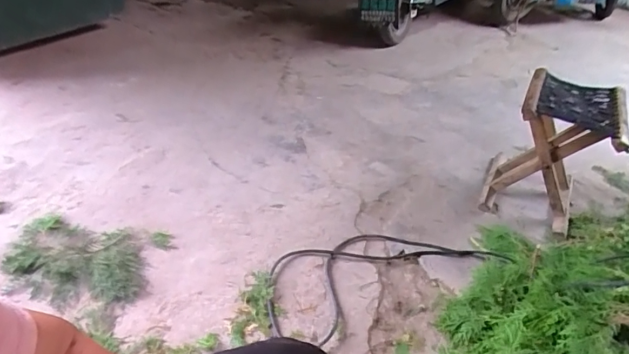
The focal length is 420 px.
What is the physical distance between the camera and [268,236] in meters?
1.045

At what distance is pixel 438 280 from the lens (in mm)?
1014

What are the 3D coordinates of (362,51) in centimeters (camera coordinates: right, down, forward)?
(22.7, -59.4, 198.9)

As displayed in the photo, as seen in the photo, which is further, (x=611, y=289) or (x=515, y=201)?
(x=515, y=201)

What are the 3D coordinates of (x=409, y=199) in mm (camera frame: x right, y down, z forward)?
(282, 68, 1230)

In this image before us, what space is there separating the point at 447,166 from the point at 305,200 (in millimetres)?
476

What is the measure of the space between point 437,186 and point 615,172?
0.673m

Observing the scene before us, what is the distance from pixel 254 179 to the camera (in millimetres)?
1163

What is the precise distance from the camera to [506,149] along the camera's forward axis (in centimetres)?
142.9

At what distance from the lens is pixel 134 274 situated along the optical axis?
89.3cm

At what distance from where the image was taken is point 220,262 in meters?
0.959

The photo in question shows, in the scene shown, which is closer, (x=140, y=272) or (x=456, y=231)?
(x=140, y=272)

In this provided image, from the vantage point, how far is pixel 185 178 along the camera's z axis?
46.32 inches

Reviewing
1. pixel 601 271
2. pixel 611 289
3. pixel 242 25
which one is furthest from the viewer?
pixel 242 25

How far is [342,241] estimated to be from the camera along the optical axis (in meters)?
1.044

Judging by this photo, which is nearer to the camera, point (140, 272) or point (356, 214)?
point (140, 272)

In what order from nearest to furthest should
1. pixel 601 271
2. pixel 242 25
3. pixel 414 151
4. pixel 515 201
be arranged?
pixel 601 271
pixel 515 201
pixel 414 151
pixel 242 25

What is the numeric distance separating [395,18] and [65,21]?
1.433 metres

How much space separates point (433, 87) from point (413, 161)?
0.528 m

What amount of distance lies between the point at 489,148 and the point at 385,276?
0.718 m

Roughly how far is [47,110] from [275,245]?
33.46 inches

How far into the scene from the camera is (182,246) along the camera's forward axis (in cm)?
98.1

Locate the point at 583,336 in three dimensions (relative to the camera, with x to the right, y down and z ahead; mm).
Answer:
(478, 284, 733)
